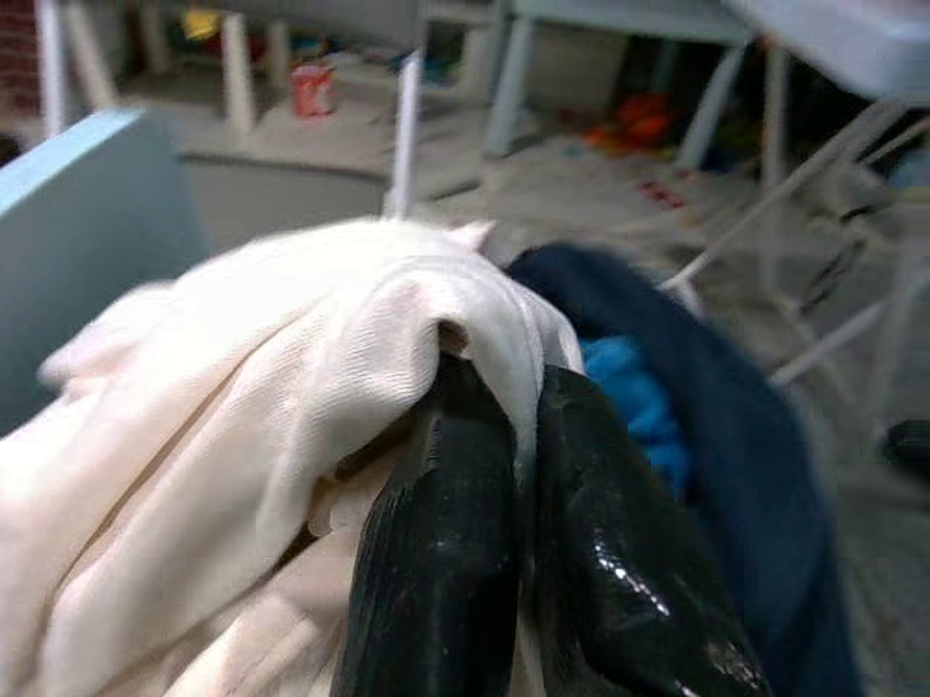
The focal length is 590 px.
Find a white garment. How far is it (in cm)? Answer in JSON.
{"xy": [156, 492], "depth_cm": 9.3}
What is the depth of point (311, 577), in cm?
9.1
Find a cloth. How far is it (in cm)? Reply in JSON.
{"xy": [615, 363], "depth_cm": 23.0}
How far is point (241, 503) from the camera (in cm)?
9.2
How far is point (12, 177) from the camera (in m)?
0.287
